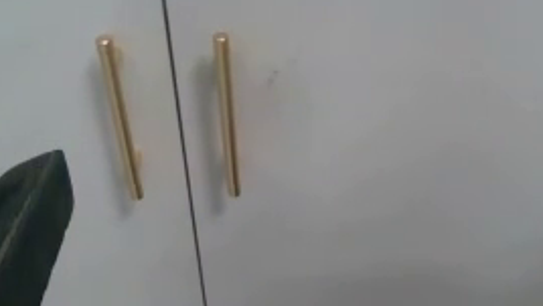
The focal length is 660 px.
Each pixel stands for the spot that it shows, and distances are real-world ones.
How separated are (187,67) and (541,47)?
271 mm

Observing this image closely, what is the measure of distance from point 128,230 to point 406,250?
0.270 metres

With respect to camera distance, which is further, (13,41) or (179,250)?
(179,250)

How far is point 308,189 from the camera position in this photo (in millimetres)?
582

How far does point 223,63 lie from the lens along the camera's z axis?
1.513 feet

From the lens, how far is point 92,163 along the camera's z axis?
0.545 m

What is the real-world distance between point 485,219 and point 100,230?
1.193 ft

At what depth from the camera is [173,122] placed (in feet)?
1.723

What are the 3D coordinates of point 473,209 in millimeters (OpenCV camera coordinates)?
(192, 54, 614)

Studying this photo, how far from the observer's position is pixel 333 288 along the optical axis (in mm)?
675

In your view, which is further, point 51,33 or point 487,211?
point 487,211

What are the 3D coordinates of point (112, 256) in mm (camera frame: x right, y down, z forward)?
(-151, 99, 619)

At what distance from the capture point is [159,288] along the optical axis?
0.655m

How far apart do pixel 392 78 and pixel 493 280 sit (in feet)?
0.976

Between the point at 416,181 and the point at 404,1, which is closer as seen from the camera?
the point at 404,1

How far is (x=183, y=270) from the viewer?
2.099 feet

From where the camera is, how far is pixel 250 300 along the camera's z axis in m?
0.679

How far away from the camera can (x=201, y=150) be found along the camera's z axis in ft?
1.790

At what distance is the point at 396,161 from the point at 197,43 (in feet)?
0.666

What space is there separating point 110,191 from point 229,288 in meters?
0.174

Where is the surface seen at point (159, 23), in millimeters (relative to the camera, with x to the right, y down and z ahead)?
(-78, -91, 468)
